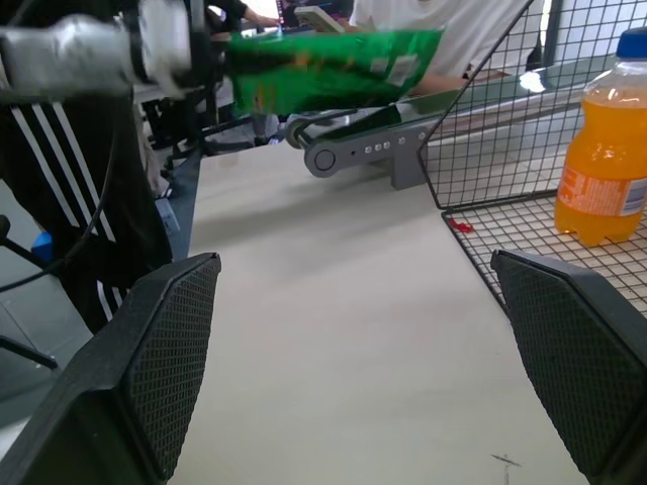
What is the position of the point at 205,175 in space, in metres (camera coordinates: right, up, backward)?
(-0.175, 0.103, -0.614)

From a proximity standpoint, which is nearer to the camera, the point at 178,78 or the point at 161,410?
the point at 161,410

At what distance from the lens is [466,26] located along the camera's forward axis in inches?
32.72

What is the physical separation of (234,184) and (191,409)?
0.502m

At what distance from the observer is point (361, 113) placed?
1.594 feet

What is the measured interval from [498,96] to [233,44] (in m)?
0.310

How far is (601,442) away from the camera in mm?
65

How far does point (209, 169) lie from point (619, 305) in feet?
2.050

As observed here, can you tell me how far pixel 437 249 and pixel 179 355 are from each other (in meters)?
0.312

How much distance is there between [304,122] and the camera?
0.487 m

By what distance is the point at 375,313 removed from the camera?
298 millimetres

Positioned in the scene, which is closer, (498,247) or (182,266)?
(182,266)

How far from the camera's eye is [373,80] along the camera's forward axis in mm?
386

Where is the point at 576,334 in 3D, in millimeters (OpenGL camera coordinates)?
(45, -16, -70)

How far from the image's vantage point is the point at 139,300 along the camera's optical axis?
7.1 centimetres

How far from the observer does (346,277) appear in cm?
34.1

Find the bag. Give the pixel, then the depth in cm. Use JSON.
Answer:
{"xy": [324, 68], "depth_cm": 35.9}

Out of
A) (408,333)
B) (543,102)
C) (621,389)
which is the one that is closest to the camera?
(621,389)
